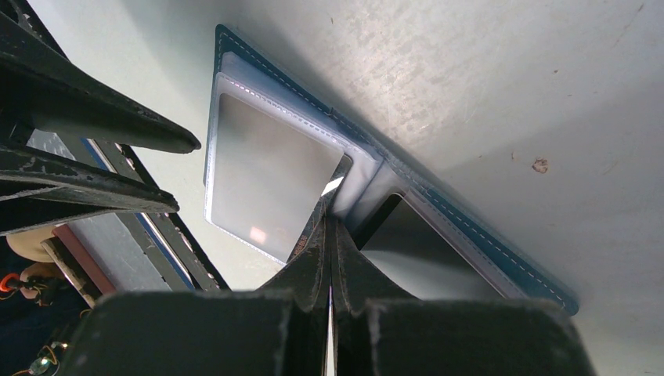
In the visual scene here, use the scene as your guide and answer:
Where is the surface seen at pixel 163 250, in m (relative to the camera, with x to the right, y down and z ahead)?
(-0.164, 0.059, 0.321)

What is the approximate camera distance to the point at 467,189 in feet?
0.35

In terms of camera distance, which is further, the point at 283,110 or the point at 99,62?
the point at 99,62

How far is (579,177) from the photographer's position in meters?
0.09

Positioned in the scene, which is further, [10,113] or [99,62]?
[99,62]

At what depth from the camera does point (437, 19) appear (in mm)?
87

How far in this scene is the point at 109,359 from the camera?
30 millimetres

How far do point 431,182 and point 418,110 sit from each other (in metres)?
0.03

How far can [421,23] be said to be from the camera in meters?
0.09

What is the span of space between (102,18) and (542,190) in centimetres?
22.9

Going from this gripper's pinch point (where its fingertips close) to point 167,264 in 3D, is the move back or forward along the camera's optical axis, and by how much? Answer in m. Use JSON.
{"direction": "forward", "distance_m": 0.180}

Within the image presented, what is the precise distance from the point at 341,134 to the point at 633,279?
9.2 centimetres

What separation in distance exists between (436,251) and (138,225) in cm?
30.9

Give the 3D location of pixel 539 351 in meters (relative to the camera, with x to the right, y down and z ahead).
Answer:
(0.018, 0.015, 0.030)

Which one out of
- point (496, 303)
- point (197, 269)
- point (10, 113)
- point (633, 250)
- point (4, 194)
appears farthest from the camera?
point (197, 269)

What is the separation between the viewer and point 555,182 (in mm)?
89

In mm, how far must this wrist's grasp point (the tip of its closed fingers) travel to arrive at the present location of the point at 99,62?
192

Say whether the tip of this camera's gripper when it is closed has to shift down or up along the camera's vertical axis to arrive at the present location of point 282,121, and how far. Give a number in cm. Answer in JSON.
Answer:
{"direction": "up", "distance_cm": 4.0}

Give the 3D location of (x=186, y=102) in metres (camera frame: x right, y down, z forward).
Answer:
(-0.078, -0.045, 0.177)

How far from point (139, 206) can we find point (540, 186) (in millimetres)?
136

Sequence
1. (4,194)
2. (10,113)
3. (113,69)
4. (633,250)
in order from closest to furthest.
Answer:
(633,250) → (4,194) → (10,113) → (113,69)

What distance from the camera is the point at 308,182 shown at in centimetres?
13.1

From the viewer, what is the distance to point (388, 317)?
3.2 centimetres

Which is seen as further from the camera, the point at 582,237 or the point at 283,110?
the point at 283,110

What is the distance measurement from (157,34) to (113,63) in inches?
2.55

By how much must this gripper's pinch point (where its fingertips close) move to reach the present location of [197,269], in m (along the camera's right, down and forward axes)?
(-0.119, 0.055, 0.146)

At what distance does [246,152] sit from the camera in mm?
135
